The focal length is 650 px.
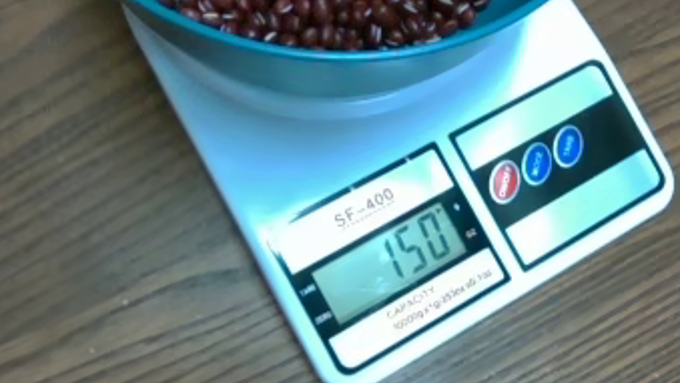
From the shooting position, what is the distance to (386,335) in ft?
0.712

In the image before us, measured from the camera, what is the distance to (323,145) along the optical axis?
22.7cm

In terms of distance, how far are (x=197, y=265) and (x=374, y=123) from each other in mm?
81

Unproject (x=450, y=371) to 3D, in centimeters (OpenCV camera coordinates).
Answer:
(4.0, 6.5, 23.1)

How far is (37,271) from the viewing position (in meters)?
0.231

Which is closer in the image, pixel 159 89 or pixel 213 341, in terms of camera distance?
pixel 213 341

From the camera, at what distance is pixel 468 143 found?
0.760ft

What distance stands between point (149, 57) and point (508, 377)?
0.561 feet

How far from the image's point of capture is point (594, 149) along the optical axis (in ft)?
0.780

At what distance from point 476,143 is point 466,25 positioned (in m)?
0.041

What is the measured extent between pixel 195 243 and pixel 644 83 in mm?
192

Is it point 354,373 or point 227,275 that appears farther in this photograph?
point 227,275

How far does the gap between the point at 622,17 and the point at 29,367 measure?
0.268 meters

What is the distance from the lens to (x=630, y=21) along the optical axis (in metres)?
0.275

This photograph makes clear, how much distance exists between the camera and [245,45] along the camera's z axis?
147 mm

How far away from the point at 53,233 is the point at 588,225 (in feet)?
0.631

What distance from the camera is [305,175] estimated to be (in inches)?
8.83

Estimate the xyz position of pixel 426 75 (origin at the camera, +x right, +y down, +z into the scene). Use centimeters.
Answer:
(2.5, -3.3, 18.7)

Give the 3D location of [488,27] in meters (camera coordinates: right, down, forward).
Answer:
(0.035, -0.038, 0.152)

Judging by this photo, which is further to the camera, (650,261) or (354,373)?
(650,261)

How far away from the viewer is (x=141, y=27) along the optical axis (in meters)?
0.232
